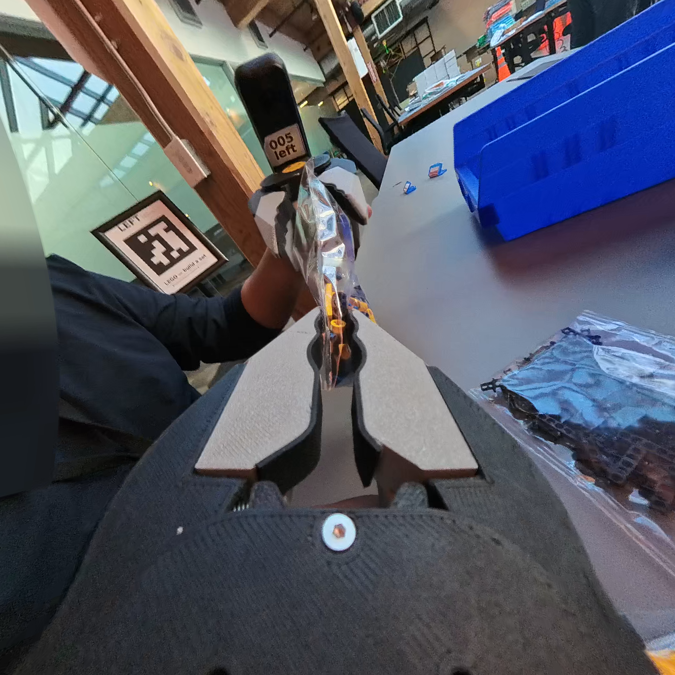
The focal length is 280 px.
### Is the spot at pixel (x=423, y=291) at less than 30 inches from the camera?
Yes

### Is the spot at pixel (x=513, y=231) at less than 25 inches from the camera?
Yes

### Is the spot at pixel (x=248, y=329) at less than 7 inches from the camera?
No

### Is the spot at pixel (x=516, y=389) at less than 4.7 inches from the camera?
No

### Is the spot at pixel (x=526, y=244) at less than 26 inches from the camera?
Yes

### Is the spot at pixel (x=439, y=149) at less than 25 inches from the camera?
No

